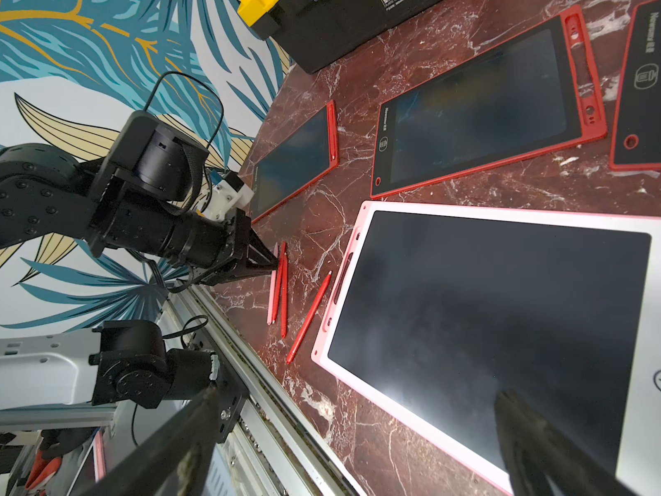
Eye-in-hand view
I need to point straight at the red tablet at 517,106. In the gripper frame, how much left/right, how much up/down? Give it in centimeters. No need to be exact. right: 15 cm, up: 8 cm
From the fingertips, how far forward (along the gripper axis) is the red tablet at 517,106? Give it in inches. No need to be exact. 9 in
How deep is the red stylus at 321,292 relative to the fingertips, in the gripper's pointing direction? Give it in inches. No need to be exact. 9 in
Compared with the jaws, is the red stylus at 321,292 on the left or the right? left
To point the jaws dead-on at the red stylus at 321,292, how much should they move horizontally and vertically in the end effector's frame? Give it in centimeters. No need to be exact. left: 4 cm, down: 12 cm
